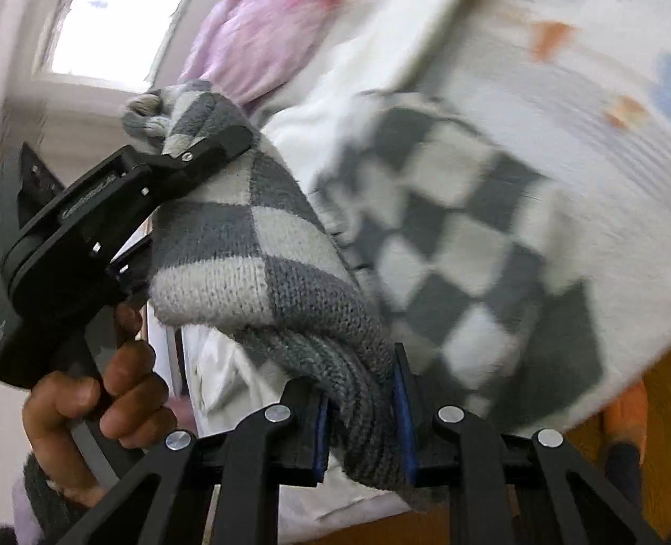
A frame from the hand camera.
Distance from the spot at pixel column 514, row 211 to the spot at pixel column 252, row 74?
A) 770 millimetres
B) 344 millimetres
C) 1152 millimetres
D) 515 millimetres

A)

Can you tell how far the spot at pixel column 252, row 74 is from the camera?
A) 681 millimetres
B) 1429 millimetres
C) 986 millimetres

A)

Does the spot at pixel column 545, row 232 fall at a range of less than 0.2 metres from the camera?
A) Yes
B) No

A)

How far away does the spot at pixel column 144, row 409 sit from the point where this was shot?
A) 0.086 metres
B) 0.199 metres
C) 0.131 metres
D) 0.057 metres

C)

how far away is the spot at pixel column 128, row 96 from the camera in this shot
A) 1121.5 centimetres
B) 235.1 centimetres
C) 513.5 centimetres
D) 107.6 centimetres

B)

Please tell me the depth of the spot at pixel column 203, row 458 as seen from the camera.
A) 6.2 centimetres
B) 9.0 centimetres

A)

